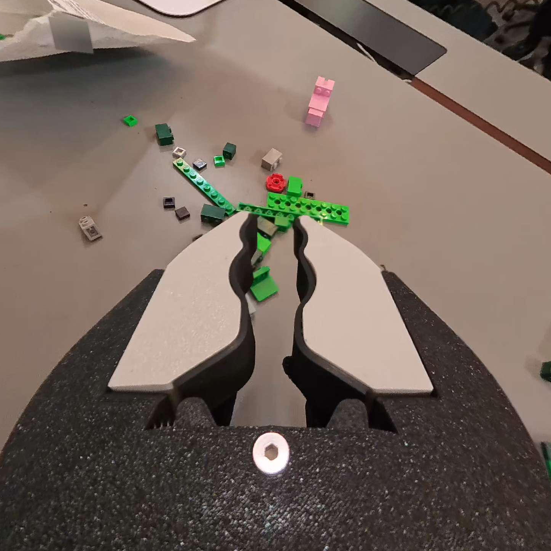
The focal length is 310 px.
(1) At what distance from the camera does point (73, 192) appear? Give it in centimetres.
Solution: Maybe 21 centimetres.
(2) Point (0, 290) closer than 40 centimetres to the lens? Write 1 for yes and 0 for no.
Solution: 1
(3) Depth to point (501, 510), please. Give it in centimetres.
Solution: About 5 centimetres.
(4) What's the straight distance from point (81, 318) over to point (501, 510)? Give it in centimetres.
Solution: Best guess: 20 centimetres.
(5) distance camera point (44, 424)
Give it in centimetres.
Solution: Estimated at 6 centimetres.
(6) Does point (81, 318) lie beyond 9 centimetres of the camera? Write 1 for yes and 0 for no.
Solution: 1
